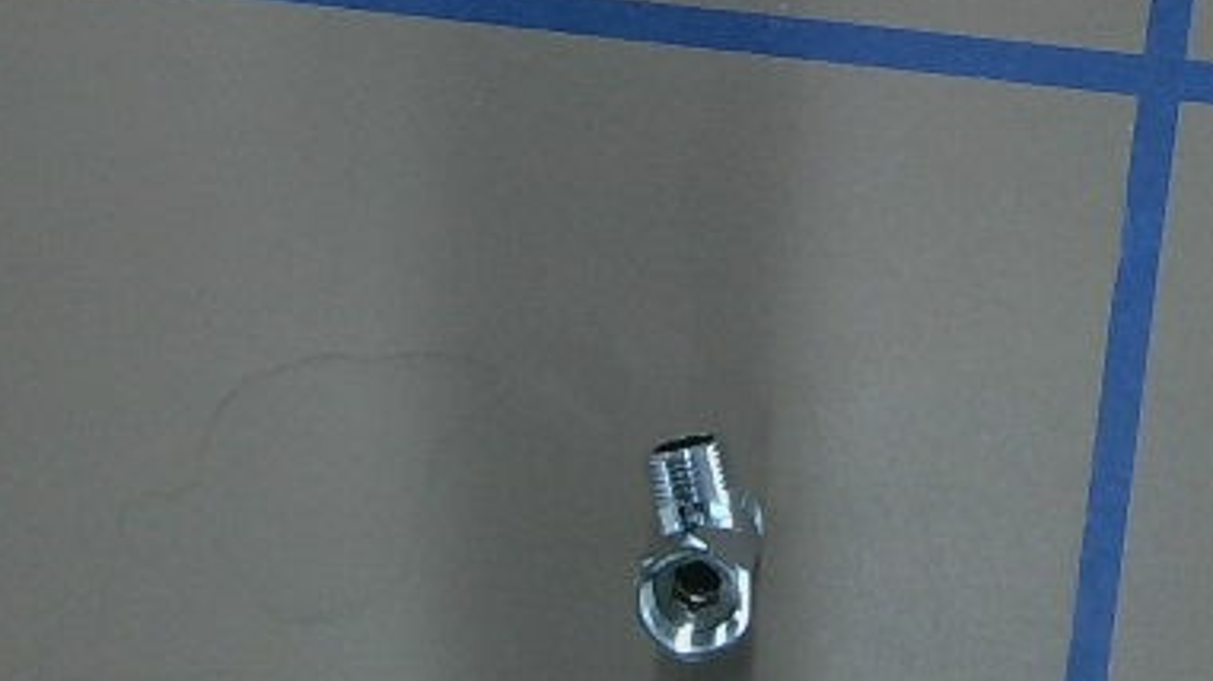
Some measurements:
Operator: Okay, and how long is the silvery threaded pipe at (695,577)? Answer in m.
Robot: That's around 0.048 m.
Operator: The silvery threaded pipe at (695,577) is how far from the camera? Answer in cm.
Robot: That's 33.0 cm.
